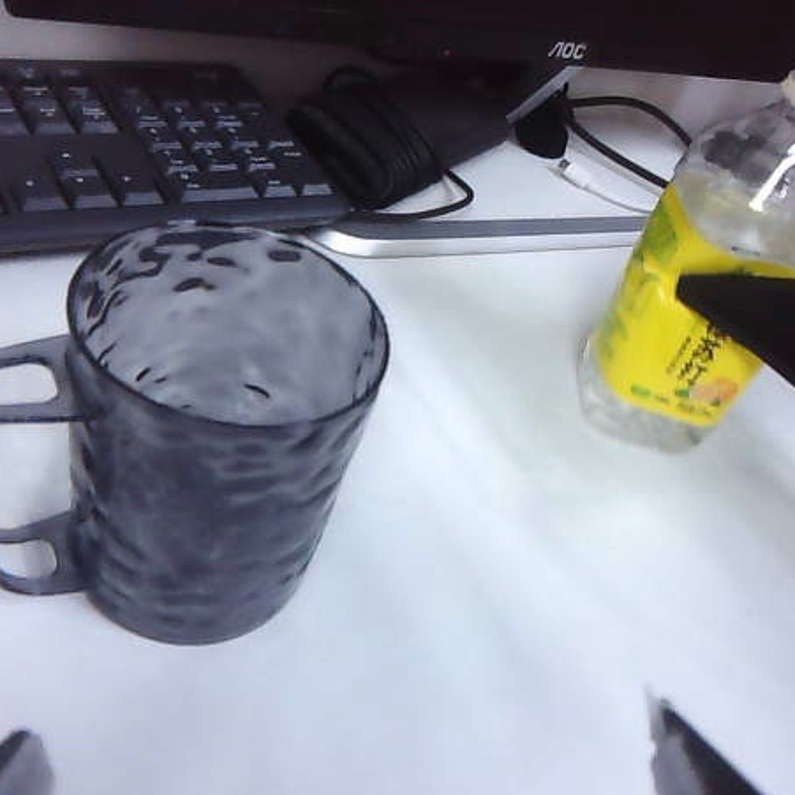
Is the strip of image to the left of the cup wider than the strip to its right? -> No.
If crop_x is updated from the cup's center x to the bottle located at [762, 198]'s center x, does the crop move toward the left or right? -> Right.
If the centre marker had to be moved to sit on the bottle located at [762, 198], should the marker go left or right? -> Right.
